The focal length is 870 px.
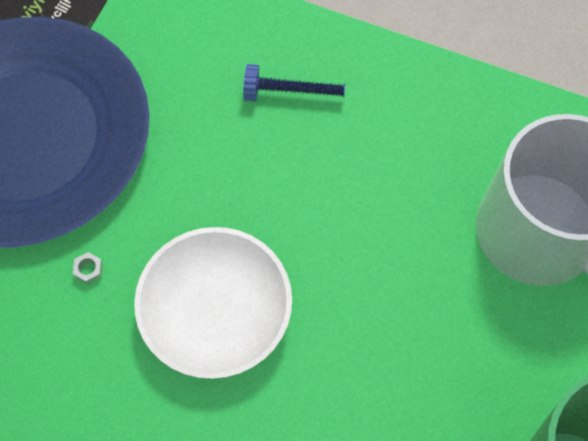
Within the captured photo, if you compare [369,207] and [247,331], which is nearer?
[247,331]

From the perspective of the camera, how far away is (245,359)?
1.619 ft

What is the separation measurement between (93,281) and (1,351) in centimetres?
6.7

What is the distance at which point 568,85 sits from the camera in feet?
4.957

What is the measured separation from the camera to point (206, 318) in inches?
20.20

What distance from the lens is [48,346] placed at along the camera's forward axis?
1.671ft

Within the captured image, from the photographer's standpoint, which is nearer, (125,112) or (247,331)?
(247,331)

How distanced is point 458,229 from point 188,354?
0.598 ft

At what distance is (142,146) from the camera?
544mm

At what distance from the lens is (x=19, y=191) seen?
1.784 feet

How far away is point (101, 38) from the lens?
57.5 cm

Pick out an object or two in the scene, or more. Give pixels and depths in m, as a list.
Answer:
- bowl (213,303): 0.517 m
- nut (82,262): 0.525 m
- plate (18,132): 0.560 m
- mug (569,197): 0.545 m

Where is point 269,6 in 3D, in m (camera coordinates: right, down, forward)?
(-0.017, -0.149, 0.604)

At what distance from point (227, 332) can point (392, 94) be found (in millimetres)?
195

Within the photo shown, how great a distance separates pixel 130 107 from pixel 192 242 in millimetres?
106

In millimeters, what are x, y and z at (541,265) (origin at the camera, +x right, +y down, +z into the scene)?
(140, 26, 497)

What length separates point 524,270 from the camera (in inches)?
20.14
